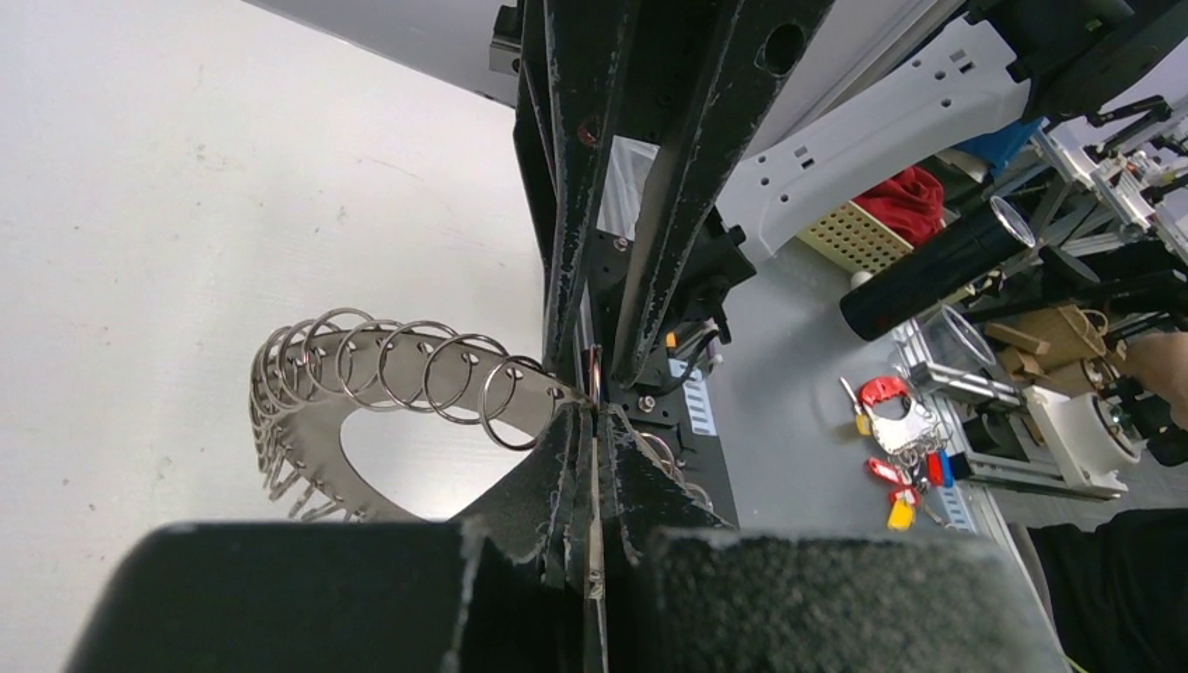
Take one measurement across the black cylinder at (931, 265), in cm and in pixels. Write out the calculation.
Physical size ≈ 6.4 cm
Edge pixels: (920, 246), (949, 294)
Size in the image = sqrt((949 - 920)^2 + (294 - 246)^2) = 56 px
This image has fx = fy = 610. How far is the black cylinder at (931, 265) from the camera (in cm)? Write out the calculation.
Depth = focal length * physical size / size in the image = 610 * 6.4 / 56 = 69.7 cm
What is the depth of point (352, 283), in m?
0.419
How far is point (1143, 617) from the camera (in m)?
0.714
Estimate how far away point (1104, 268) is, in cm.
268.9
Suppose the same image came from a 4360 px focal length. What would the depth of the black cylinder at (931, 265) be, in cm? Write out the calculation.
Depth = focal length * physical size / size in the image = 4360 * 6.4 / 56 = 498.3 cm
